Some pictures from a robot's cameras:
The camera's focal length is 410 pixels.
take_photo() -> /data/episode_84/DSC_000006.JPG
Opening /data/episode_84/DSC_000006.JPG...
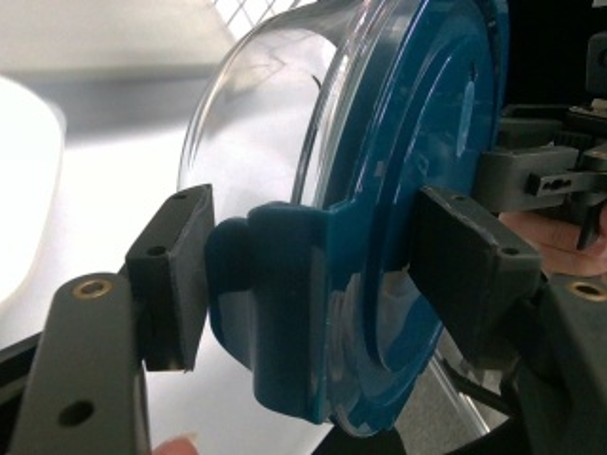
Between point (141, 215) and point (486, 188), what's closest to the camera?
point (486, 188)
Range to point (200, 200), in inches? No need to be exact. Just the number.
4
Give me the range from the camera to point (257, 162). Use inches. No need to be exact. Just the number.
5
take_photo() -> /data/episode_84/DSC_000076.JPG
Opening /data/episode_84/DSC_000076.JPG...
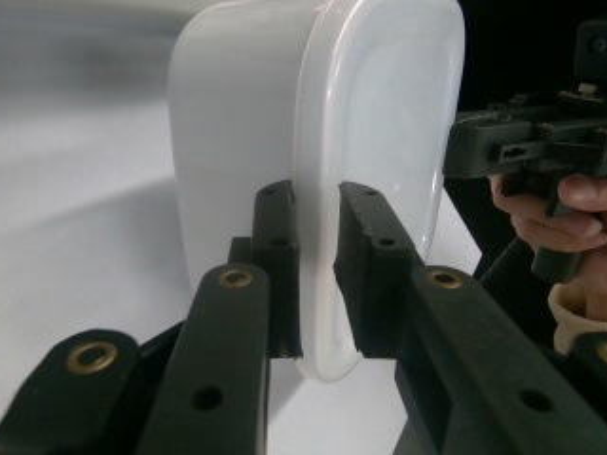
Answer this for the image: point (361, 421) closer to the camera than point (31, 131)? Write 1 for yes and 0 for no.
0
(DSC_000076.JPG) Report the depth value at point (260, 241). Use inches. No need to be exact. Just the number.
3
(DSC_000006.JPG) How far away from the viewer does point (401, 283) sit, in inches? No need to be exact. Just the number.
5
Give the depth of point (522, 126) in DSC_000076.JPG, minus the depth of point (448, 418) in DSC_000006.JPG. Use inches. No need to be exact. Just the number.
-51
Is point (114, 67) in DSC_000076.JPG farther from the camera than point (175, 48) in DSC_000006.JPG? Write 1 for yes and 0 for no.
0
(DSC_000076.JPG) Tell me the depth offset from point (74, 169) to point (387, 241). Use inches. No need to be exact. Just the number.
-3
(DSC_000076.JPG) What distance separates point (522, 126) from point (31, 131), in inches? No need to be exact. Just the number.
8
